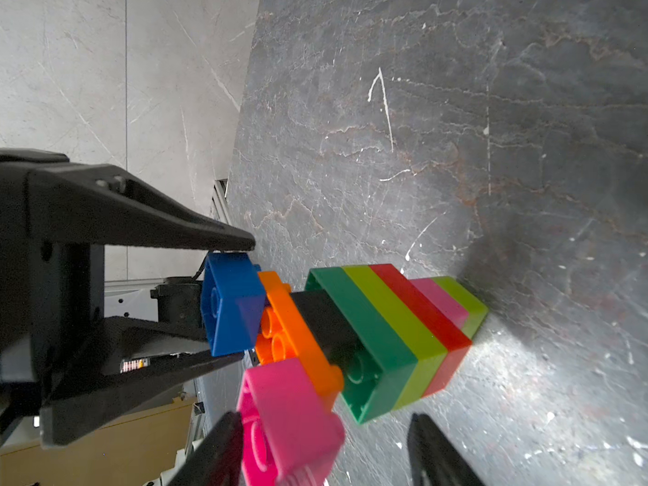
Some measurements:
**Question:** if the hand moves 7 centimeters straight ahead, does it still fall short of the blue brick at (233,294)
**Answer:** no

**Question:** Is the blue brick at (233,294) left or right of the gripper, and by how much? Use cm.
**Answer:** left: 4.2

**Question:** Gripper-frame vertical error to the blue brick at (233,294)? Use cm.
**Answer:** up: 1.4

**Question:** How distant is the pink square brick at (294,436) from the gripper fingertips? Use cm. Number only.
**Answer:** 1.5

